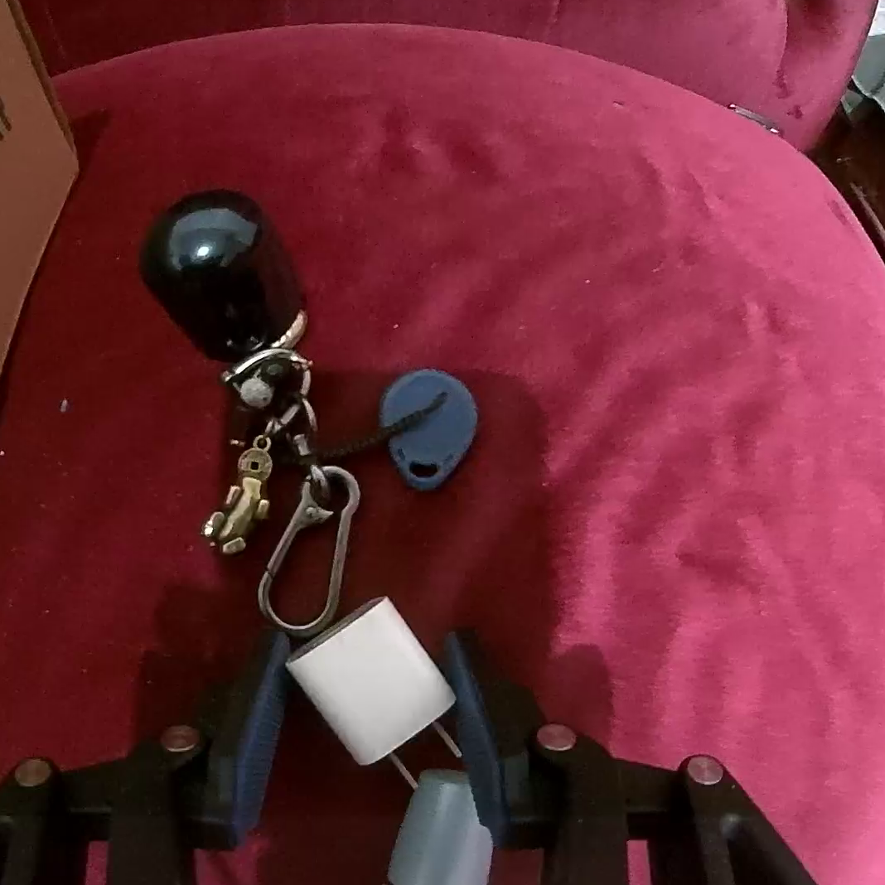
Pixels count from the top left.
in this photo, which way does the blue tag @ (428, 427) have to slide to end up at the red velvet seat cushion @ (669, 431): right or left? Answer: Right
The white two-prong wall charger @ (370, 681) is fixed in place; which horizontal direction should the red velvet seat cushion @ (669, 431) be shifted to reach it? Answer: Left
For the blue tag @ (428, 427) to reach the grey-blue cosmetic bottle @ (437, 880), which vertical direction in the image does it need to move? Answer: Down
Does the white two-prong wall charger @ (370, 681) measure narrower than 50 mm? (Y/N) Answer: Y
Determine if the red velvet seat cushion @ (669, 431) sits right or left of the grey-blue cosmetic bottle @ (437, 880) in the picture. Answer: Right
